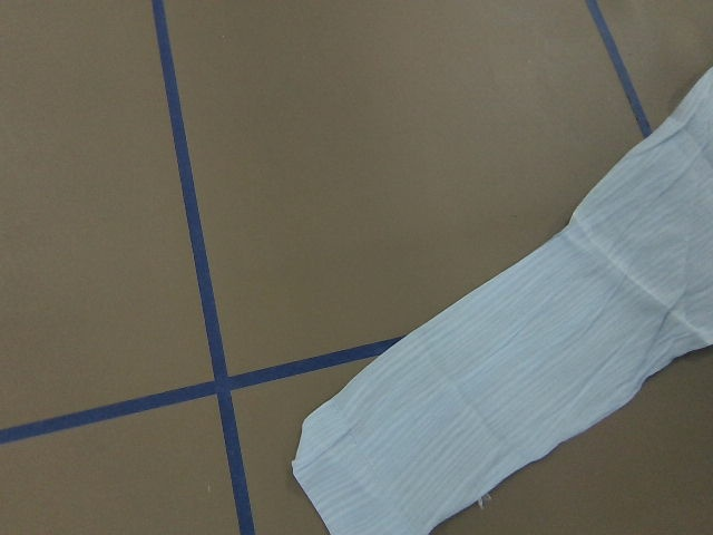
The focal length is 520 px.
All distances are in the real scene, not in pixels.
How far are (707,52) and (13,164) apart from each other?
0.625 m

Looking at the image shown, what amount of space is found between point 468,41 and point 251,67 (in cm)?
19.8

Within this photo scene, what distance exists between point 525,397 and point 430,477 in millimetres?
93

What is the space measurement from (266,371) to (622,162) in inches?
13.65

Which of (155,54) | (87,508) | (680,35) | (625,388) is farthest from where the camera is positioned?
(680,35)

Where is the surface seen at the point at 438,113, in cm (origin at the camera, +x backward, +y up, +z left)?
(-45.2, 13.7, -7.1)

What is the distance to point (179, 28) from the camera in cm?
45.6

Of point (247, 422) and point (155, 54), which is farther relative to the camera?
point (155, 54)

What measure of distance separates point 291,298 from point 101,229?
0.519ft

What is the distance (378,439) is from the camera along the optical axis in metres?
0.377

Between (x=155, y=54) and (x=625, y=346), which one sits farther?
(x=155, y=54)

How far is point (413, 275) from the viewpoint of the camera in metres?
0.413

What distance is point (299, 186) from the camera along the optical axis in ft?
1.396

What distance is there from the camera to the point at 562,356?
0.401 m

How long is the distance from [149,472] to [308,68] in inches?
13.66

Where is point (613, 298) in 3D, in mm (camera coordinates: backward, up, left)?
(-415, -22, -205)

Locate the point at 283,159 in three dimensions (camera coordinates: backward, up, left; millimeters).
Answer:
(-431, 92, 61)

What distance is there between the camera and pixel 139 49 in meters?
0.448

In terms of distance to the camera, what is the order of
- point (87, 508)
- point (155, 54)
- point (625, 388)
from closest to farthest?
point (87, 508) < point (625, 388) < point (155, 54)

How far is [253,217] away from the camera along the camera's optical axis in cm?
41.6

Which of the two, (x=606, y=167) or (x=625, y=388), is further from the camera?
(x=606, y=167)

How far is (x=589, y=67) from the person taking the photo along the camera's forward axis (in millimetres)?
475

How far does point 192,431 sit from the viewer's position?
37.3 cm
